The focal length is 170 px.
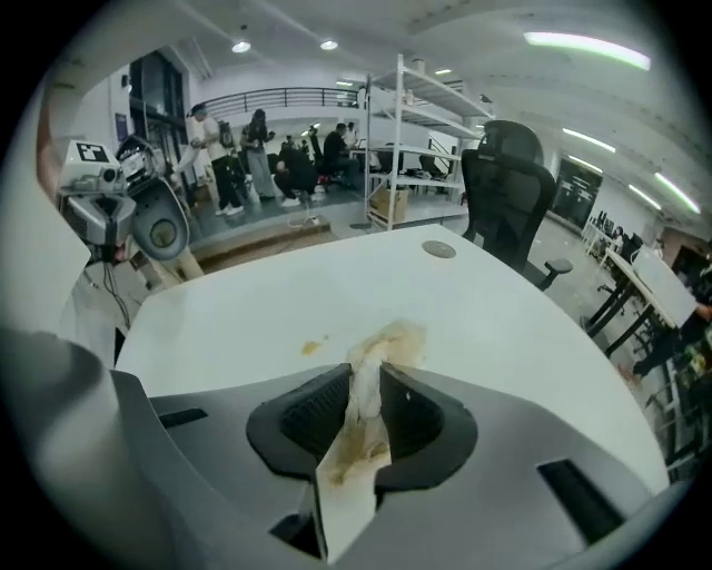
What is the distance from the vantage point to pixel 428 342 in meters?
0.143

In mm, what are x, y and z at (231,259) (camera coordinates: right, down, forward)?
(-1330, -245, 1448)

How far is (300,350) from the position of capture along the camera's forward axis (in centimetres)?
13.5

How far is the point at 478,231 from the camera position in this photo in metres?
0.715

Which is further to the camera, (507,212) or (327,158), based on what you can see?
(327,158)

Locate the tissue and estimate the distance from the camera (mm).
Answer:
(378,357), 109 mm

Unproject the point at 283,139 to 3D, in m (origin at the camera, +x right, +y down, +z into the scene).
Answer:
(-1.485, -2.679, 2.381)

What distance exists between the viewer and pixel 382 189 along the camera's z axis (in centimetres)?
191.0

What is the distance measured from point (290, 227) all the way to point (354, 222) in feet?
3.049

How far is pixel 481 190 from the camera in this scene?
59.9 centimetres

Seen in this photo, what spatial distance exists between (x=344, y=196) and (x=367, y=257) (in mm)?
2654

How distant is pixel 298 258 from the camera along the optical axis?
0.241 m

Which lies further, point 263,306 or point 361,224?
point 361,224

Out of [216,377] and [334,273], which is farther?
[334,273]

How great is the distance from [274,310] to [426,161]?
335.7 centimetres

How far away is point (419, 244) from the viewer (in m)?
0.278

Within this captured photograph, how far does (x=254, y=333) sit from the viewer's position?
5.67 inches

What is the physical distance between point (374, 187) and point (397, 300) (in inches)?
93.17
